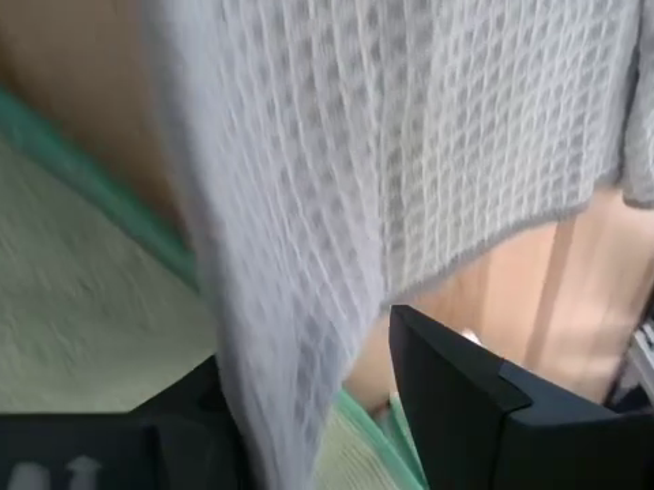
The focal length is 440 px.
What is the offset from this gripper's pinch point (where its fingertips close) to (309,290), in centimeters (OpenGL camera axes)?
(-0.7, 0.9, -0.2)

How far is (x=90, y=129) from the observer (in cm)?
7.9

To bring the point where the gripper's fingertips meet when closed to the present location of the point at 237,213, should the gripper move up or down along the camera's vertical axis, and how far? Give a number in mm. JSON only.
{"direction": "up", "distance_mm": 27}

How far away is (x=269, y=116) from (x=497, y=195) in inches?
3.83

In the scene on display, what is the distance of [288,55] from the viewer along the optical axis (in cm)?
9.2

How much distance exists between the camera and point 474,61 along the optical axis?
0.123 m

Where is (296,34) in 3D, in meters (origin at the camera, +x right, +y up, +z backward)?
(-0.007, 0.044, -0.092)

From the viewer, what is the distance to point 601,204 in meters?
0.219

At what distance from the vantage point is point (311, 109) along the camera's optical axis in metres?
0.101

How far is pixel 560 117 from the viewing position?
153 mm

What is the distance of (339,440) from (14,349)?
0.382ft

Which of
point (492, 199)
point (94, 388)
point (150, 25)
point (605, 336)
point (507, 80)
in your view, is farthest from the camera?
point (605, 336)

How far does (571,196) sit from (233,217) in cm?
14.5

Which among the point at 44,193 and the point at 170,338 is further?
the point at 170,338

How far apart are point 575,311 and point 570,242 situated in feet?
0.225

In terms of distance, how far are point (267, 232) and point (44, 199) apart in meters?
0.045

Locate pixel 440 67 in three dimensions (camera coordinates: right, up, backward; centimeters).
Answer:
(2.9, 4.6, -11.7)

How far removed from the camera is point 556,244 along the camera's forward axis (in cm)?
21.2

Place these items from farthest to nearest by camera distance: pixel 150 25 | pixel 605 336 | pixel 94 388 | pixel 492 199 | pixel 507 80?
pixel 605 336 → pixel 492 199 → pixel 507 80 → pixel 94 388 → pixel 150 25

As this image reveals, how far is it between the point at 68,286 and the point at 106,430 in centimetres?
6.4

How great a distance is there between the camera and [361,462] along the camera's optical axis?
0.170 meters

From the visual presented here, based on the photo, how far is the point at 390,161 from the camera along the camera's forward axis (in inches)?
4.83

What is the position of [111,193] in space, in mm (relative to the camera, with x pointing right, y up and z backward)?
(-43, 10, -85)

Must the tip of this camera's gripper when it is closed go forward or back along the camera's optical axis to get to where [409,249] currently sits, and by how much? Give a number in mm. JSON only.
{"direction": "forward", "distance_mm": 35}

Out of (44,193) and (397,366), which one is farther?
(397,366)

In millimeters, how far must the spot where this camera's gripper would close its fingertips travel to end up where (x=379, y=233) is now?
35
